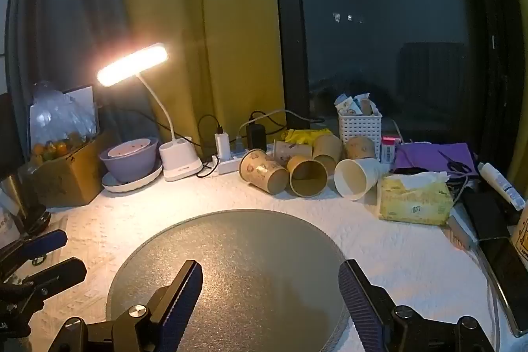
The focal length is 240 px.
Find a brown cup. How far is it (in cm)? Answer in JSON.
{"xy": [307, 176], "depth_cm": 45.5}
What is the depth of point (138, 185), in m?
0.516
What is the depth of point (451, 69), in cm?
63.0
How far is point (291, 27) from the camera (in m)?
0.513
